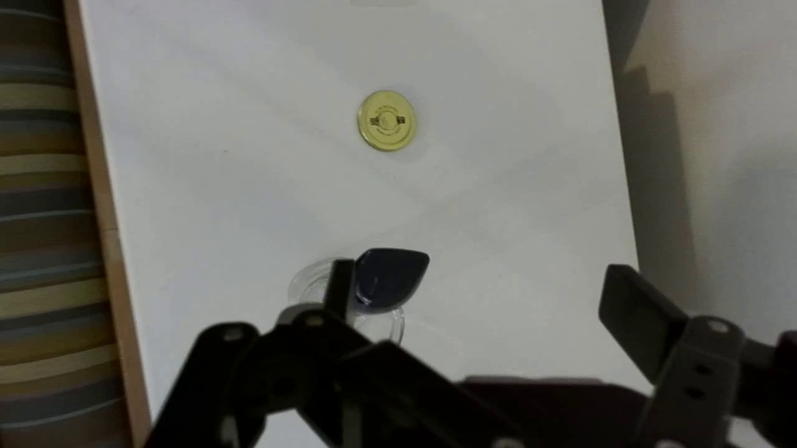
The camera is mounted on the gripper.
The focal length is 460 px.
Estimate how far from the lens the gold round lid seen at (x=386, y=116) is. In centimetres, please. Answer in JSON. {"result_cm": 50.8}
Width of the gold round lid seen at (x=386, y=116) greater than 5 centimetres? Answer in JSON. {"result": true}
